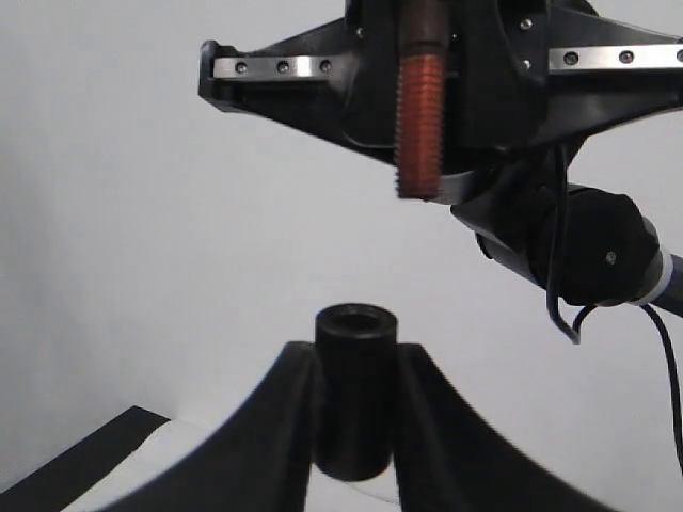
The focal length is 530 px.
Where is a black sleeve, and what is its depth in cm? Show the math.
Pixel: (358, 400)
Opposite edges: (357, 303), (357, 481)
Size in the image = 481 - 303 = 178 px
Actual size ≈ 3.6 cm
Depth = focal length * actual size / size in the image = 530 * 3.6 / 178 = 10.7 cm
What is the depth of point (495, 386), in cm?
70.5
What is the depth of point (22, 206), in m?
0.818
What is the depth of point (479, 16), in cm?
11.9
